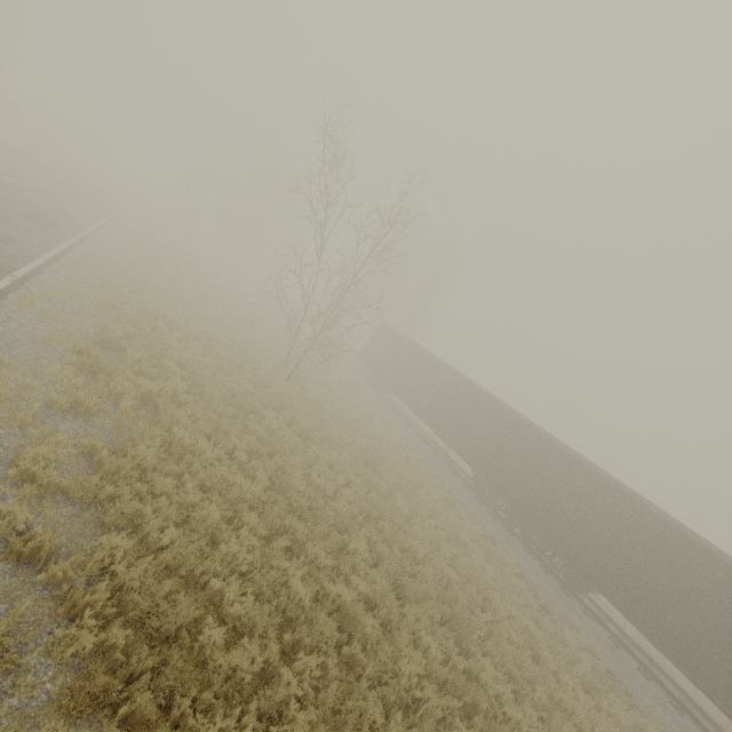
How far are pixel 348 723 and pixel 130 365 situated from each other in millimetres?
9633

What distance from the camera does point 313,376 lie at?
21.5m

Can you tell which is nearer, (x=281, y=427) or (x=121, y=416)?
(x=121, y=416)

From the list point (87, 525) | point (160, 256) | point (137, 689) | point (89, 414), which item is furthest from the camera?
point (160, 256)

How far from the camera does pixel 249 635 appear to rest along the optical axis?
572cm

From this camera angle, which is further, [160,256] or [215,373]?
[160,256]

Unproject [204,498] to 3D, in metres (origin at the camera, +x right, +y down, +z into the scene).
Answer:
(-3.31, 2.70, 7.49)

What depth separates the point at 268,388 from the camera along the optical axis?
15.6 meters

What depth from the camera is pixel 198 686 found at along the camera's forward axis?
189 inches

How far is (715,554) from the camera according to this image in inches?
478

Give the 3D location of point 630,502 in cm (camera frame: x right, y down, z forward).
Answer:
(1034, 534, 1430)

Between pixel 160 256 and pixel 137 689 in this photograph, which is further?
pixel 160 256

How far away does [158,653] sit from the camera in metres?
4.84

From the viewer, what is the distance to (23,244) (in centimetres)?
1248

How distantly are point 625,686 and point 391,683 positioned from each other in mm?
10553

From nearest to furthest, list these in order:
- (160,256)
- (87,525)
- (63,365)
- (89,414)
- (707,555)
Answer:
(87,525), (89,414), (63,365), (707,555), (160,256)

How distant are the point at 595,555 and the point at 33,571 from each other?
1713 centimetres

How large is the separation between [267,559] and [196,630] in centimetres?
159

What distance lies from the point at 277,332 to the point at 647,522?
23193 mm

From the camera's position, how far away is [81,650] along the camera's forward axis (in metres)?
4.03

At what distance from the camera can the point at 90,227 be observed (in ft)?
66.1
